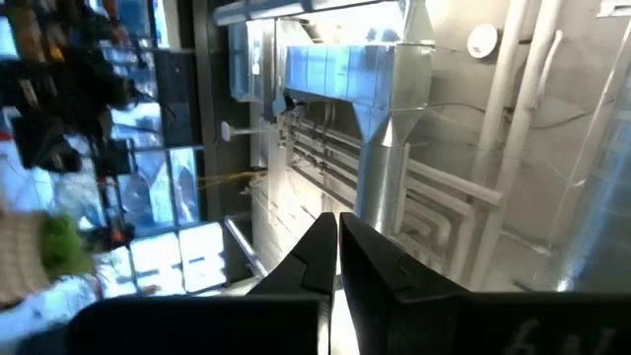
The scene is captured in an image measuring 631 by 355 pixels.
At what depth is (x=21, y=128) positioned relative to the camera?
43.6 centimetres

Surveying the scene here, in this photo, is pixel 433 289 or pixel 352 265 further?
pixel 352 265

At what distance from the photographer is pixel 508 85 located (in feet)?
5.146

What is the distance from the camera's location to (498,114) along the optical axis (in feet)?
5.289

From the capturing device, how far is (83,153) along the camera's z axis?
52.0cm

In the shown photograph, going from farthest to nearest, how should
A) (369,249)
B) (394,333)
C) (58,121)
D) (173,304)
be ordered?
1. (58,121)
2. (369,249)
3. (394,333)
4. (173,304)

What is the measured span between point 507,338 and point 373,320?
36mm

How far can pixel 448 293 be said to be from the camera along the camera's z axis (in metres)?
0.058

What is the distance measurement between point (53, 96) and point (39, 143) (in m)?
0.069

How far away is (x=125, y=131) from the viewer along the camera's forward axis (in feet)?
9.656

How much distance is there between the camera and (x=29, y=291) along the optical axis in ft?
1.497

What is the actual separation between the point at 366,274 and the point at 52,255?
22.45 inches

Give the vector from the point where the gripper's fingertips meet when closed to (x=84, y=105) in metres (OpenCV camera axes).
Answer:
(-0.368, -0.133, 0.383)

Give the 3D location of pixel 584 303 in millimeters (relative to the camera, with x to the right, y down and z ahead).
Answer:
(30, 14, 36)

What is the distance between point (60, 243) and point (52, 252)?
0.016 metres

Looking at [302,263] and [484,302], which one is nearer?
[484,302]

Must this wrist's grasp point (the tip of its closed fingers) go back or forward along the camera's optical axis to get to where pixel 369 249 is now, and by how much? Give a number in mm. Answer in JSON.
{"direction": "back", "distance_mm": 33}

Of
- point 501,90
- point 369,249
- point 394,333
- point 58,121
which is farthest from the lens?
point 501,90

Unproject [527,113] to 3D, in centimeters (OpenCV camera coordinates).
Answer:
(100.0, -30.4, 149.3)

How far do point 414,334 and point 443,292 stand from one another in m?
0.013

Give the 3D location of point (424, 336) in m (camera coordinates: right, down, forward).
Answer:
(0.015, 0.022, 0.045)

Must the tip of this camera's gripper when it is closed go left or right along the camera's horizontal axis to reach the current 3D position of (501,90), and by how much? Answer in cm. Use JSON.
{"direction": "right", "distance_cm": 91.2}

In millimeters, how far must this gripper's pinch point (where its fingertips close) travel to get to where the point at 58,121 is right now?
523

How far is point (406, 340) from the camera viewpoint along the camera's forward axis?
51mm

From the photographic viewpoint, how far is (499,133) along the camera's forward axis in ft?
5.409

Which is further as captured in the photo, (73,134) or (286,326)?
(73,134)

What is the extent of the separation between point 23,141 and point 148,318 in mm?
560
